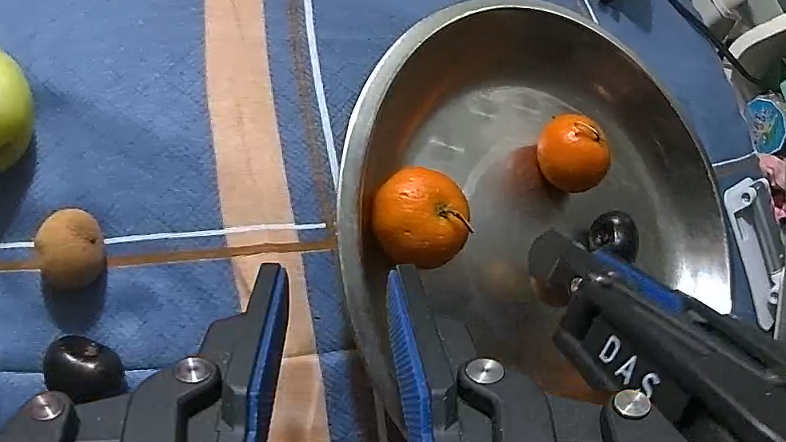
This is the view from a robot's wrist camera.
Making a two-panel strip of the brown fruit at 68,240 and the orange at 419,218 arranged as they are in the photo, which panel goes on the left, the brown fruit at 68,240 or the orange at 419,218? the brown fruit
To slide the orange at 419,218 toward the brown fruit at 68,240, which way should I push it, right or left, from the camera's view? left
